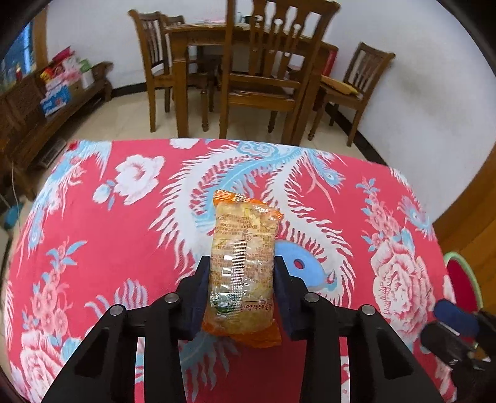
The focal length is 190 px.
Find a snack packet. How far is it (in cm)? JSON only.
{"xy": [243, 263], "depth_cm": 10.9}
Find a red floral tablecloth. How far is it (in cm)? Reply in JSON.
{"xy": [108, 235], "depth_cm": 13.4}
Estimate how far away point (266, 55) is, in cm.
56.6
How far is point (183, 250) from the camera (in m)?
0.139
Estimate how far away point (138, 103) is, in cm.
155.6
